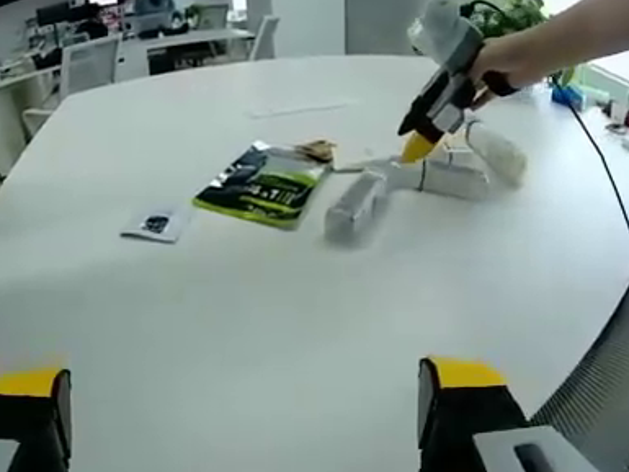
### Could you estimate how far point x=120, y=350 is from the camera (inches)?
Around 8.0 inches.

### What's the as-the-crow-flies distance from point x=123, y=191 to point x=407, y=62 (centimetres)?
About 116.5 centimetres, straight-line.

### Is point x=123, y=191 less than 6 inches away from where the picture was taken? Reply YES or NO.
NO

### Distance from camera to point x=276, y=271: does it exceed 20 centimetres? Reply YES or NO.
YES

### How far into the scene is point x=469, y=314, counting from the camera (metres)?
0.250 metres.

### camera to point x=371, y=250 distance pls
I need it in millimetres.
Roughly 307 millimetres.

